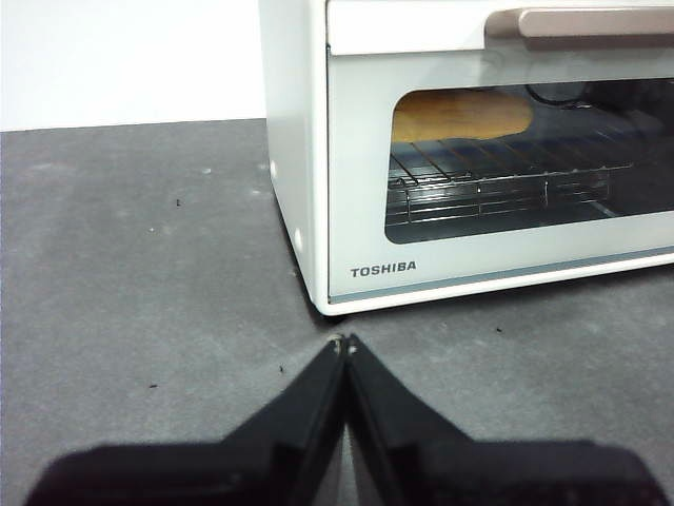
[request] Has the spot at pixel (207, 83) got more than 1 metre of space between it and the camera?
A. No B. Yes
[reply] A
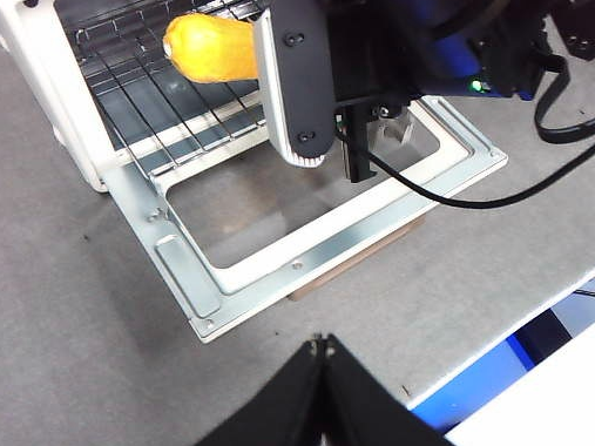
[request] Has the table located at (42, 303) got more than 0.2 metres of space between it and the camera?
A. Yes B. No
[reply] A
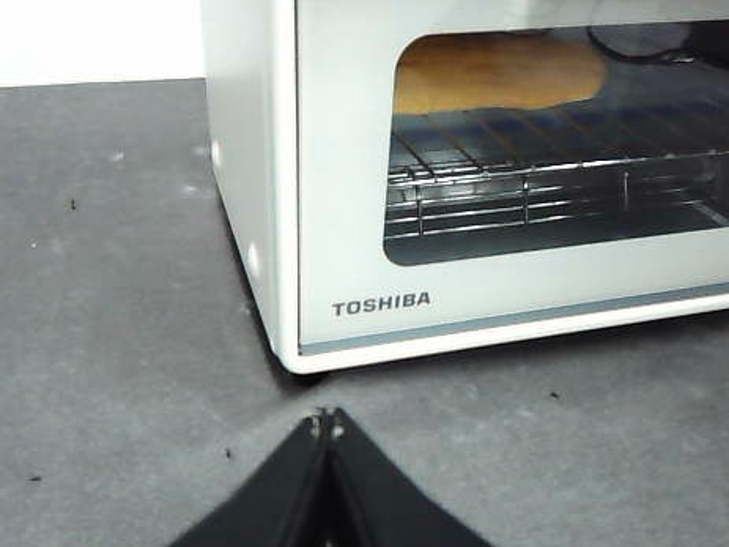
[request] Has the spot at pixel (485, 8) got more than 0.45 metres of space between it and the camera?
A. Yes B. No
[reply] B
